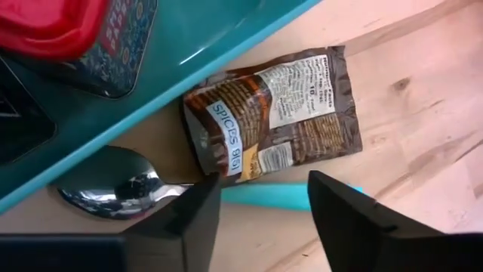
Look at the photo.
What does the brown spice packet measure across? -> Maybe 6 centimeters.
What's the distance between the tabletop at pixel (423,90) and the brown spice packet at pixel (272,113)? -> About 15 centimeters apart.
